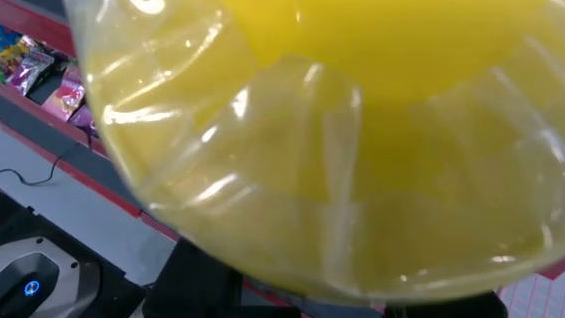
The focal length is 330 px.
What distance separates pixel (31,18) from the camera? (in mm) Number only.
437
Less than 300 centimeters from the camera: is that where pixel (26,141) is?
yes
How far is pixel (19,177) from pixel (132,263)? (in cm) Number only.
69.4
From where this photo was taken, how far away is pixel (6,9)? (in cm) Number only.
45.8
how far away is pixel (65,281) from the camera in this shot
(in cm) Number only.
35.7
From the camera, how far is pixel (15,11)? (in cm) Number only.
44.9
